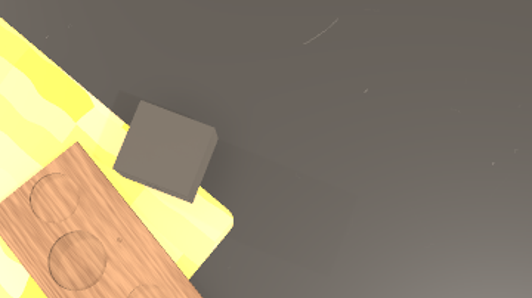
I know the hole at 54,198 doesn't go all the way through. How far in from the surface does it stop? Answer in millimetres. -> 4
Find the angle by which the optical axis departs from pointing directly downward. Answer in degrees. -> 9
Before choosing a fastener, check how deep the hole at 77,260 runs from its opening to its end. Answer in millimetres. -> 6
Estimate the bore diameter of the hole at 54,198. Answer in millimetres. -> 43
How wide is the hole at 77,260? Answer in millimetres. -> 50
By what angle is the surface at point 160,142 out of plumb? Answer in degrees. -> 90
